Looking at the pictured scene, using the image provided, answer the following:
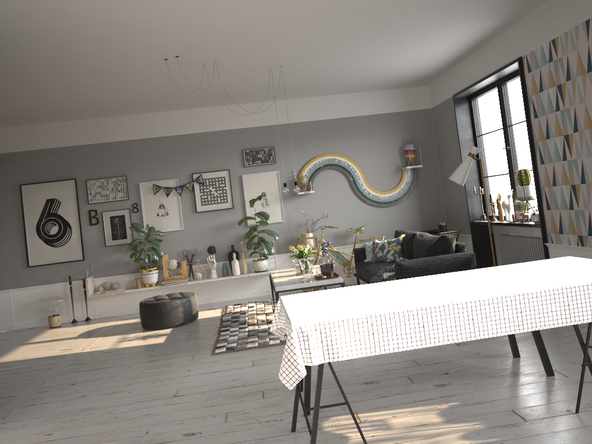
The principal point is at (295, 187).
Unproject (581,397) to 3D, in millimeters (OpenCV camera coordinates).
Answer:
(1668, 1228, 2985)

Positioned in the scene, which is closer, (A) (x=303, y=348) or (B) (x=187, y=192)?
(A) (x=303, y=348)

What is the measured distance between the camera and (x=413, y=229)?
8.19 m

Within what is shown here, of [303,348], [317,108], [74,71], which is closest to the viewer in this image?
[303,348]

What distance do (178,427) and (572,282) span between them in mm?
2468

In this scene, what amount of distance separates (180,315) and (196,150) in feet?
8.82

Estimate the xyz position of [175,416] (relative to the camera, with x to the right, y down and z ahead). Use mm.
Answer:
(-812, 1545, 3444)

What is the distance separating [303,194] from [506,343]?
438 cm

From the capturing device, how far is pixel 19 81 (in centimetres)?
552

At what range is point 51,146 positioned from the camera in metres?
7.73

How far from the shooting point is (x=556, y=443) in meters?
2.51

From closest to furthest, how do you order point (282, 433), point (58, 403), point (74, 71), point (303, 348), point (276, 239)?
point (303, 348) → point (282, 433) → point (58, 403) → point (74, 71) → point (276, 239)

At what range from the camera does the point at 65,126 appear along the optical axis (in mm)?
7759

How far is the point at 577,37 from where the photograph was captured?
4.64 meters

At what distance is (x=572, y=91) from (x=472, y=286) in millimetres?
3059

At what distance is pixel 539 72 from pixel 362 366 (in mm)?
3504

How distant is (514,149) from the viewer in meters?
6.39

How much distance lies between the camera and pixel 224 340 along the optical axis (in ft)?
17.4

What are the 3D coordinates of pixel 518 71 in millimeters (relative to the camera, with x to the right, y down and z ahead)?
(2619, -1352, 6011)

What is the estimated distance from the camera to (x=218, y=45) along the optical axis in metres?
5.13

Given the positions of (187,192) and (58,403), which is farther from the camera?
(187,192)

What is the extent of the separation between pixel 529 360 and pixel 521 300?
5.40 feet

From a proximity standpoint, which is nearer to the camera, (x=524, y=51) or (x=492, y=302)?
(x=492, y=302)
